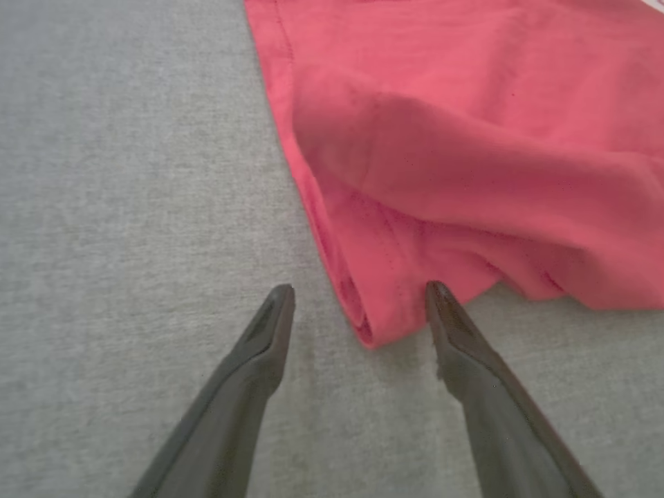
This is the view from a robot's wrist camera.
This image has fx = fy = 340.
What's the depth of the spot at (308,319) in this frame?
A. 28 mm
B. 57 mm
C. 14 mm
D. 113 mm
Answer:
D
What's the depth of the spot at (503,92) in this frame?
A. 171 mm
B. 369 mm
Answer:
A
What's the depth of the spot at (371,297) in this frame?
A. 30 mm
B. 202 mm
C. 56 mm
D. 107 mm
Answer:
D
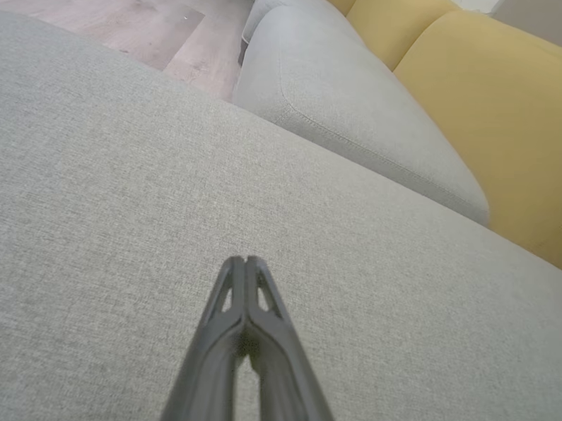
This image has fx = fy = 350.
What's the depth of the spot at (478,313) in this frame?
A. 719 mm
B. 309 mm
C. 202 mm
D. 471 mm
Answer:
B
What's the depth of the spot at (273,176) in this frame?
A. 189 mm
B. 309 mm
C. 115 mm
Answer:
B
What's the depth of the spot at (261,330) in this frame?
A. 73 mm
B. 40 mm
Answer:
A
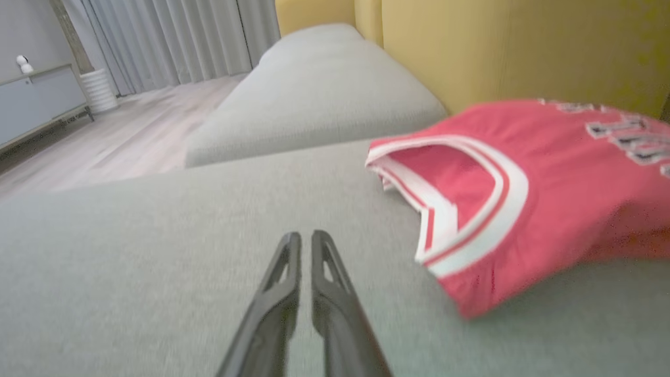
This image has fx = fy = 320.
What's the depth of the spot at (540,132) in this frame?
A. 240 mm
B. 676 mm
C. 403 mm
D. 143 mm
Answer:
A
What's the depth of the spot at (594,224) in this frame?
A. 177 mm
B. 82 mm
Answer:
A
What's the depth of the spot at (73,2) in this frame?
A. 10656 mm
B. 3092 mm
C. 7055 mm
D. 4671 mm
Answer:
B
